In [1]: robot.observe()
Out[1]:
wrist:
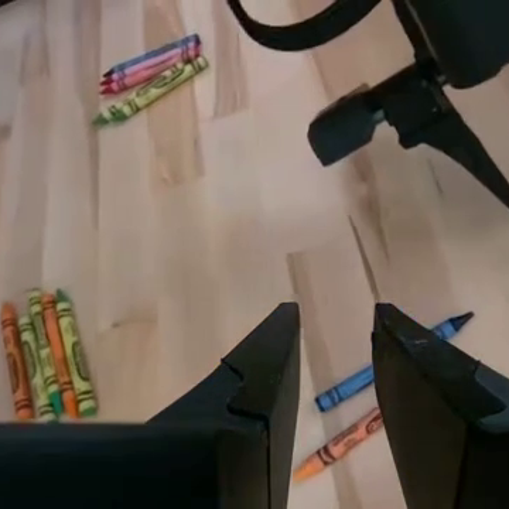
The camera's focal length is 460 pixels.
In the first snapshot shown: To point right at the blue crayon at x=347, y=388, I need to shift 0.5 inches to the right and 3.6 inches down.
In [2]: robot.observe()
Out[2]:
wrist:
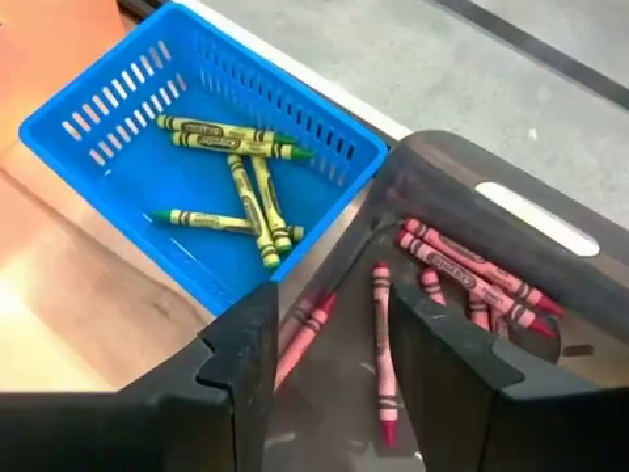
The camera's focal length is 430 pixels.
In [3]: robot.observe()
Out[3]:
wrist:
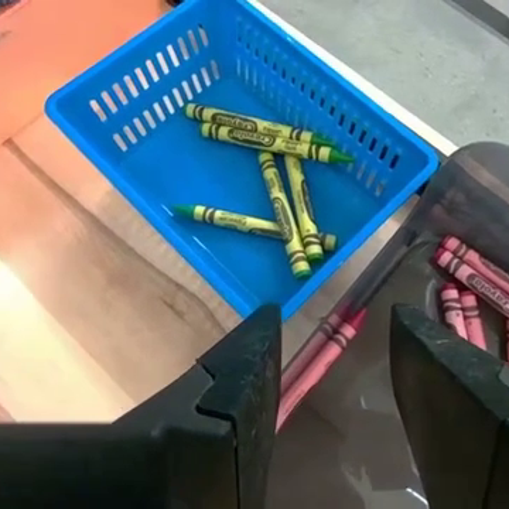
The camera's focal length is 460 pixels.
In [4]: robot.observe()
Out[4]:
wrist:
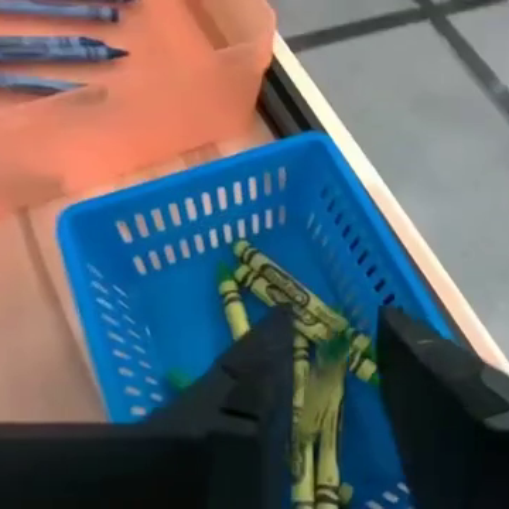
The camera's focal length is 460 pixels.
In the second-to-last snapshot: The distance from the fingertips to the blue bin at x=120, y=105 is 7.5 inches.
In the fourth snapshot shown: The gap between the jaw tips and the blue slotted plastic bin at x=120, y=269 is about 5.0 inches.
